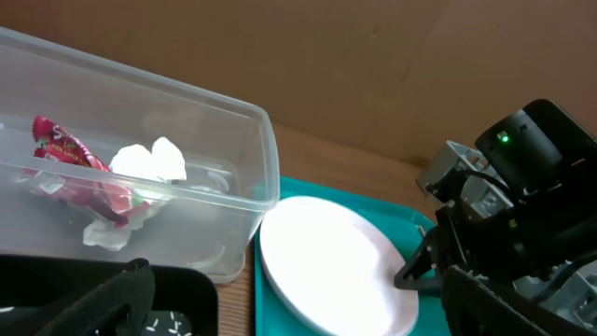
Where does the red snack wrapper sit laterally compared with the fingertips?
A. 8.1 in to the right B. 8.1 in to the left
B
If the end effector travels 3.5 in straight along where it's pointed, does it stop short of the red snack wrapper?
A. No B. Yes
B
